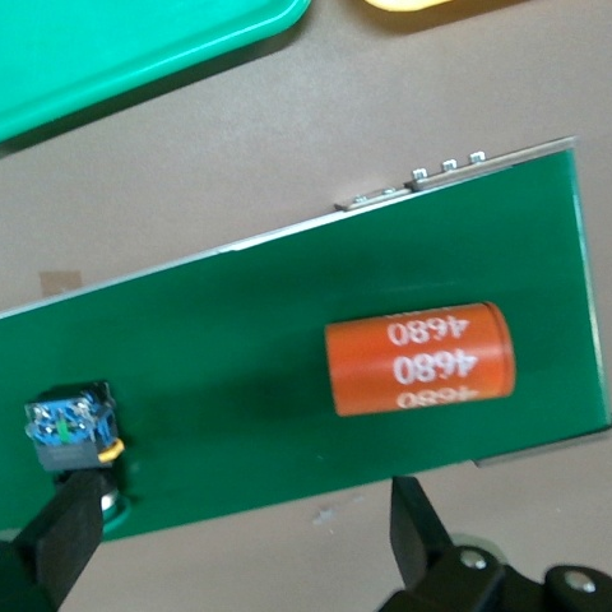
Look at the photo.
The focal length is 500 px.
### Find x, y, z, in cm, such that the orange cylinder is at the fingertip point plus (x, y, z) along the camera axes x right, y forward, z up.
(8.2, 5.6, 3.8)

